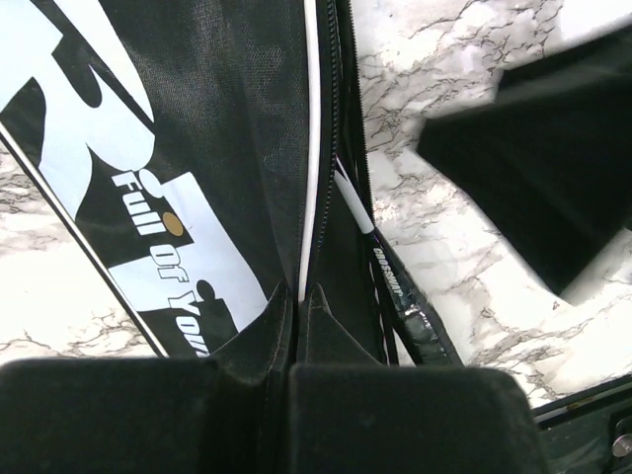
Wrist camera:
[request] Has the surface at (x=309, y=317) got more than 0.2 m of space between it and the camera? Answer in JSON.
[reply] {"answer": false}
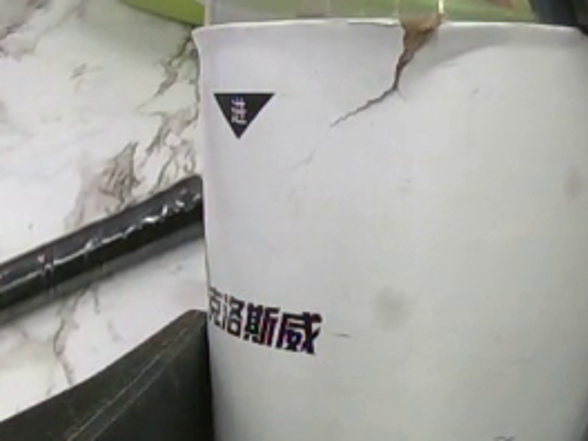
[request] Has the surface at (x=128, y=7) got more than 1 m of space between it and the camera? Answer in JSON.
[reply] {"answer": false}
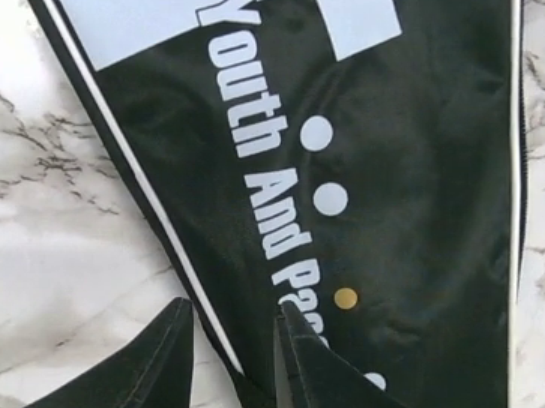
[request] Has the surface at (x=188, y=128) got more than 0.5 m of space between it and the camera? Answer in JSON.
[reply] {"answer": false}
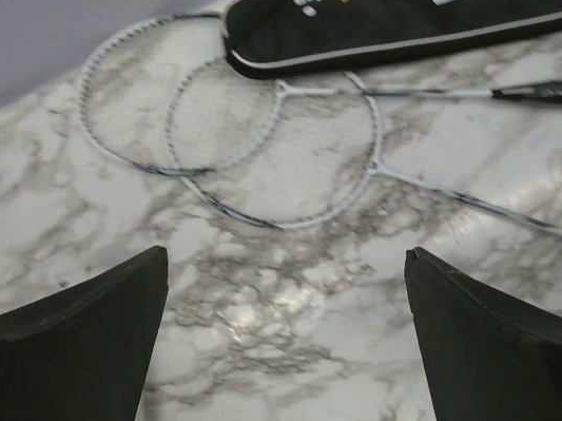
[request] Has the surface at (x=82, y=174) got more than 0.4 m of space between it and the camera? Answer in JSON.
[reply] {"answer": true}
